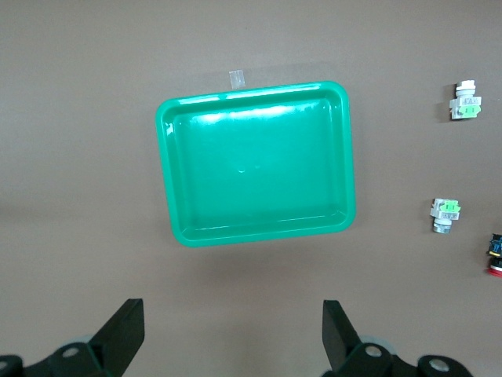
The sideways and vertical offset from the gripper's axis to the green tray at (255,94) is 1 cm to the right and 20 cm up.
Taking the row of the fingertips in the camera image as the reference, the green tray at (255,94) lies above it.
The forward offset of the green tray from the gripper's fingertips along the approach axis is 37 cm.
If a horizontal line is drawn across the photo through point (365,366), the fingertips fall above it.
